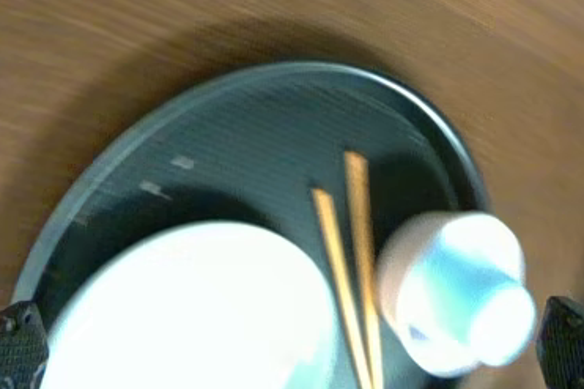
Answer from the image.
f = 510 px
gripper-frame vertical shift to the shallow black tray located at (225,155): 7.1 centimeters down
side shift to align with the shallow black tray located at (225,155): 4.3 centimeters to the left
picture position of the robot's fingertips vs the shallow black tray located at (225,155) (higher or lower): lower
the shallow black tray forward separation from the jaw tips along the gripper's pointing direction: 20.9 centimeters
